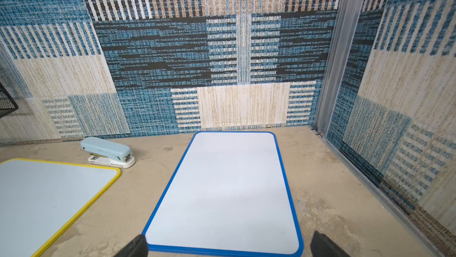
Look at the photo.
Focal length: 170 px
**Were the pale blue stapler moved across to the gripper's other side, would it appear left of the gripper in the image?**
no

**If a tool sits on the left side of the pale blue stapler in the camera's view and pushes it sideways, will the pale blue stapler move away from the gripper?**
no

